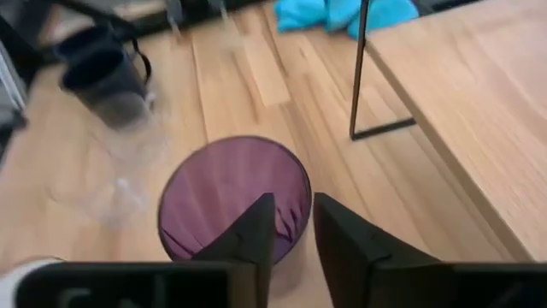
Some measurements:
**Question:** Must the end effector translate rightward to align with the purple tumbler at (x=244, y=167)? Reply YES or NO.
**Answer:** NO

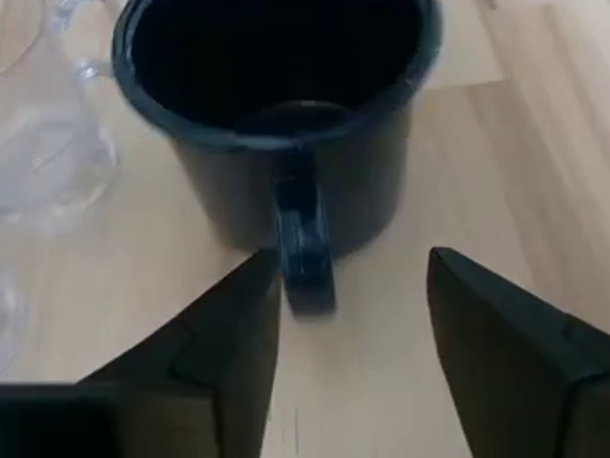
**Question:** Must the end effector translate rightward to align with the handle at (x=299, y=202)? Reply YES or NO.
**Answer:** NO

